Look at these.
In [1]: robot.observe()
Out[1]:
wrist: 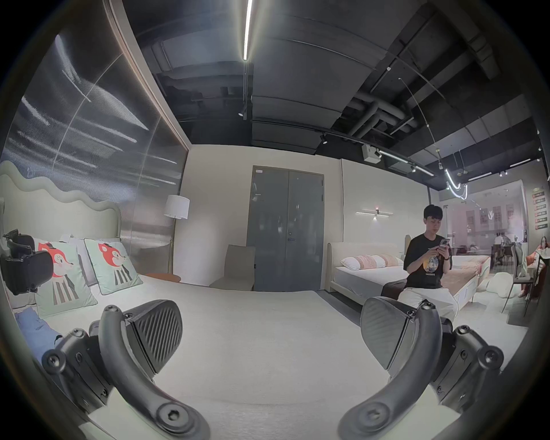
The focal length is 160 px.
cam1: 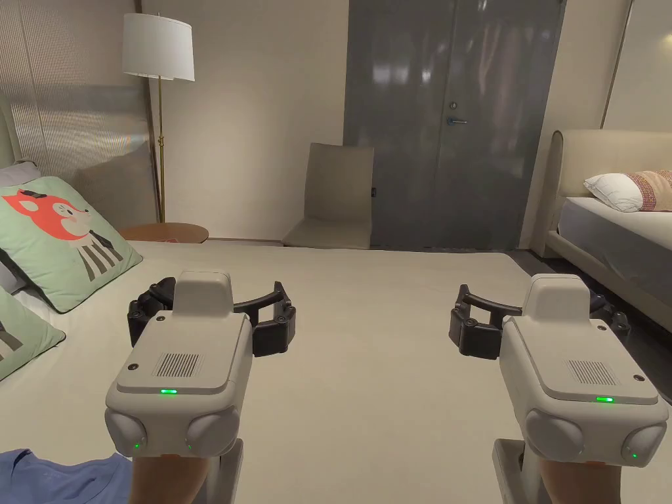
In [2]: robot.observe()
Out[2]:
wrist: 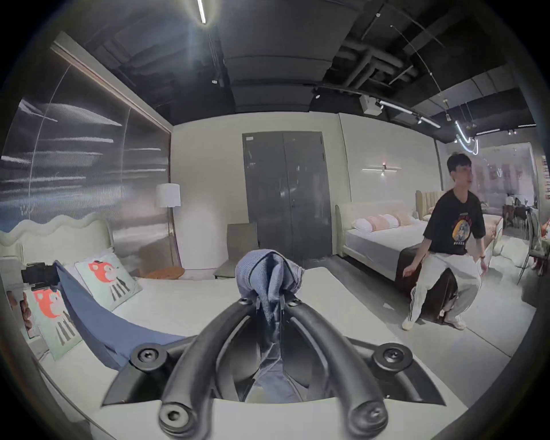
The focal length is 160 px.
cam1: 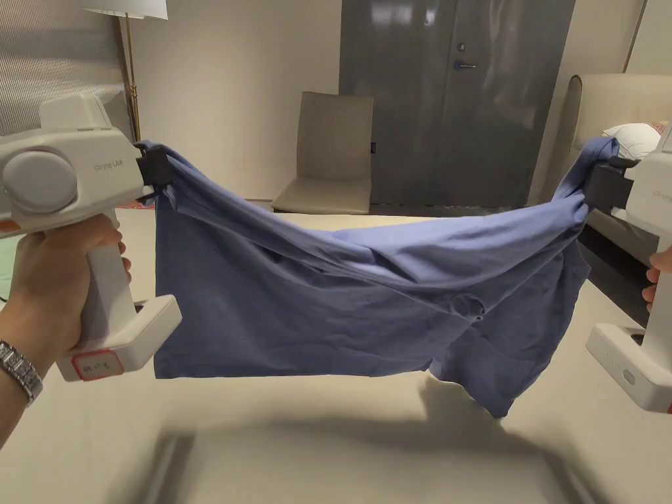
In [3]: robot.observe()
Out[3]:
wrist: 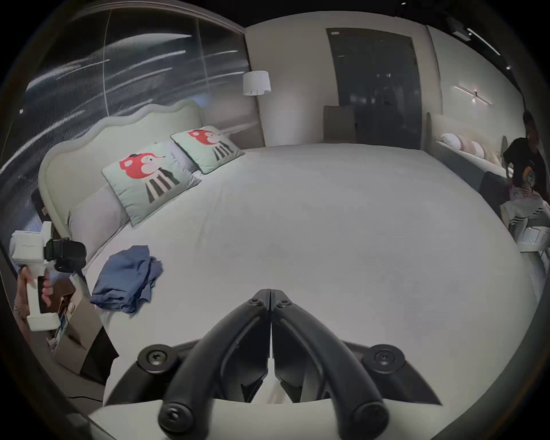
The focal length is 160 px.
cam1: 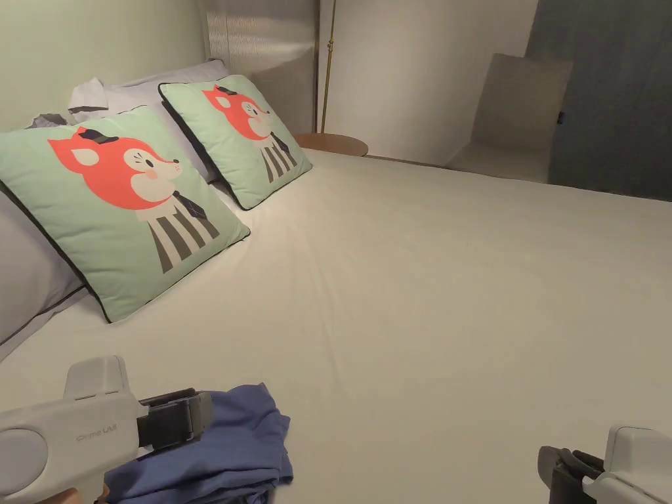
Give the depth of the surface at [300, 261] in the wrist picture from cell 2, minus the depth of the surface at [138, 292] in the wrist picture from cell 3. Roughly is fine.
2.6 m
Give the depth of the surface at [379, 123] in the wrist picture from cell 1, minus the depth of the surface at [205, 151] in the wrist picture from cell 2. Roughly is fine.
0.5 m
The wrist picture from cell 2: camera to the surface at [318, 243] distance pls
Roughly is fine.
roughly 2.9 m
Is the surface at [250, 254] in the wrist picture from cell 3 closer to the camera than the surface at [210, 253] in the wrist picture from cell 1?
yes
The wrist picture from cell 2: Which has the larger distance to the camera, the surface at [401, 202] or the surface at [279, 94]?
the surface at [401, 202]
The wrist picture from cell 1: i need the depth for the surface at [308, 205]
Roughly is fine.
roughly 3.1 m
